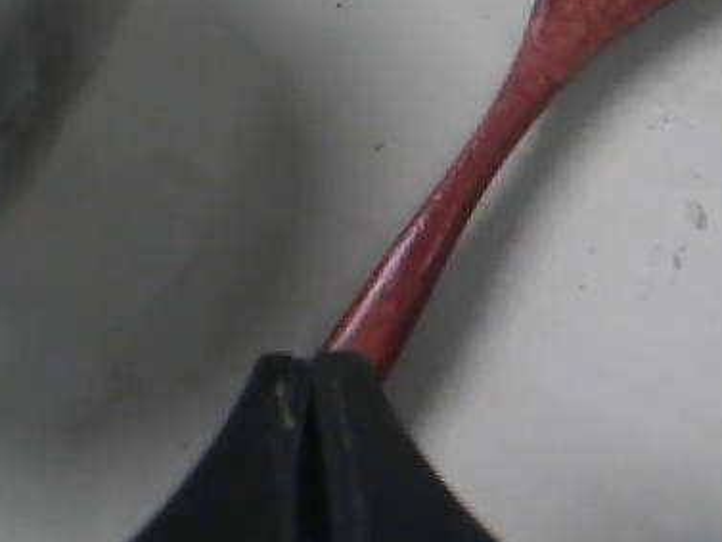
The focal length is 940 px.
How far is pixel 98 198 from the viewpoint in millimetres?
185

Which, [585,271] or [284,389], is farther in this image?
[585,271]

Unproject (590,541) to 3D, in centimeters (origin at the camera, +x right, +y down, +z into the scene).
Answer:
(4.0, 4.6, 17.2)

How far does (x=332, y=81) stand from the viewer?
18.1 cm

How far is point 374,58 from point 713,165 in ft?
0.213

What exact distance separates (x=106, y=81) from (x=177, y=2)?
0.070 ft

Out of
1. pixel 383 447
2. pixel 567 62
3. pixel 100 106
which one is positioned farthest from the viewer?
pixel 100 106

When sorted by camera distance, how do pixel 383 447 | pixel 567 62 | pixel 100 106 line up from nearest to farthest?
pixel 383 447, pixel 567 62, pixel 100 106

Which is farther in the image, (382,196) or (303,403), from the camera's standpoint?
(382,196)

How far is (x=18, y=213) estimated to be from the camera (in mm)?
187

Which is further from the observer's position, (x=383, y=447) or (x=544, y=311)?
(x=544, y=311)

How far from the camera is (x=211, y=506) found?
8.3 cm

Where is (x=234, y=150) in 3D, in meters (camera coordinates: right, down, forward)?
(-0.025, -0.024, 0.183)

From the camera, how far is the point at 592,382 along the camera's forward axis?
17.3cm

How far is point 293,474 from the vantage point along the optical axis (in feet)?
0.293

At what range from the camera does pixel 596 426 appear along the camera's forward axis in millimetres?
173

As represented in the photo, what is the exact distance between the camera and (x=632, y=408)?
17.2cm

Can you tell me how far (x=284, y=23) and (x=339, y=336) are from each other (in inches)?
2.47

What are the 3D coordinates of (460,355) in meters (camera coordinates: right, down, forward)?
(0.018, 0.015, 0.176)

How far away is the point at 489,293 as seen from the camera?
0.176 m

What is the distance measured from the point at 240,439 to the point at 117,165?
0.105 metres

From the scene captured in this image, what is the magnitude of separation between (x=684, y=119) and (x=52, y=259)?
123 millimetres
